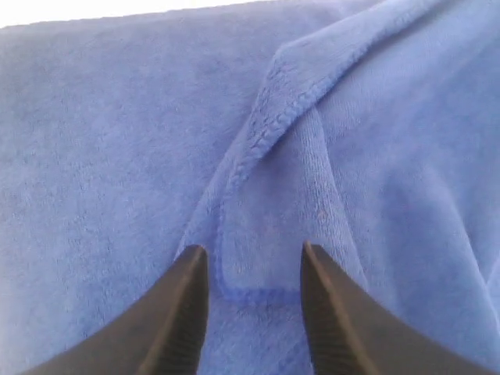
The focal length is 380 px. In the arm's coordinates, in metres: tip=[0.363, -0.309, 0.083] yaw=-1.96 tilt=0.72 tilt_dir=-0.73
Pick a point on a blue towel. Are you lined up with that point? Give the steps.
Blue towel: at (302, 94)
Spot straight below the gripper: (223, 278)
Error right in the picture ≈ 0.030 m
Error up in the picture ≈ 0.079 m
Picture right, in the arm's axes = (cos(yaw), sin(yaw)) = (cos(-1.96), sin(-1.96)) = (-0.379, -0.925)
Picture up, in the arm's axes = (-sin(yaw), cos(yaw)) = (0.925, -0.379)
Move = error right * picture right + error up * picture up = 0.030 * (-0.379, -0.925) + 0.079 * (0.925, -0.379) = (0.062, -0.058) m
Target = tip + move = (0.363, -0.309) + (0.062, -0.058) = (0.425, -0.367) m
Length of the move = sqrt(0.062^2 + (-0.058)^2) = 0.085 m
Lined up (within 0.02 m)? 0.085 >= 0.02, so no
